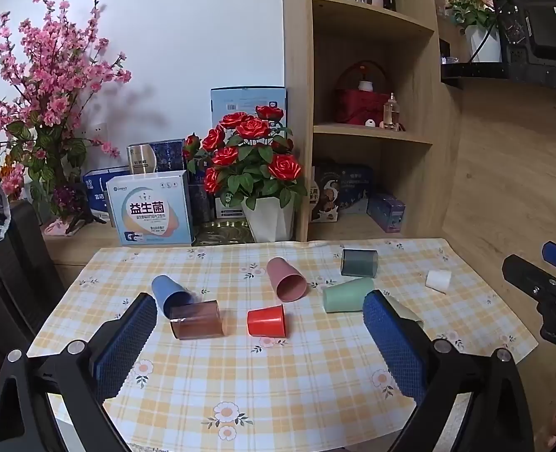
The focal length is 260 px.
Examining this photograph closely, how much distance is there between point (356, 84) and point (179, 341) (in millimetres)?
995

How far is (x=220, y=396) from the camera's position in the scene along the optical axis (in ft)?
1.123

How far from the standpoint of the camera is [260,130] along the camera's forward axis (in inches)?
21.78

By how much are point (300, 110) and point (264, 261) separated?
1.434 ft

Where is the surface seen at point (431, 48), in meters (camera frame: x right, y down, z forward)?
(0.505, -0.553, 0.558)

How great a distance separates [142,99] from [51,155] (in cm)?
45.5

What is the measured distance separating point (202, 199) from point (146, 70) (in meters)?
0.594

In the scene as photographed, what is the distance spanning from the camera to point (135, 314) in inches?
3.42

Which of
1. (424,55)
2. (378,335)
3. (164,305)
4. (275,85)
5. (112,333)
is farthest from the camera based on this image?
(275,85)

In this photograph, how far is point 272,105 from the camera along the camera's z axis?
0.854 m

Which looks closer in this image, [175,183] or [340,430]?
[340,430]

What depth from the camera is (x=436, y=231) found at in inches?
32.41

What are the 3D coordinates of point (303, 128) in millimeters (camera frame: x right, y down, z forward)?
(72, -260, 650)

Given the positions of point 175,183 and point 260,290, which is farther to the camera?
point 175,183

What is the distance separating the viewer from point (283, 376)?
15.24 inches

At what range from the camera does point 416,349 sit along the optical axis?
7.2 cm

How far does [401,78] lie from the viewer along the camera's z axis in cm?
76.5

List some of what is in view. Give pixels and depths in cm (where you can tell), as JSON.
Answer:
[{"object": "blue cup", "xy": [171, 293], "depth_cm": 46.5}, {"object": "black chair", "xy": [6, 259]}, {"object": "dark grey cup", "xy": [360, 262], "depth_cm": 62.4}, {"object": "clear brown cup", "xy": [196, 320]}, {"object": "white cup", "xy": [438, 280], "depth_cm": 55.8}, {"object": "checked tablecloth", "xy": [260, 380], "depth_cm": 37.6}]
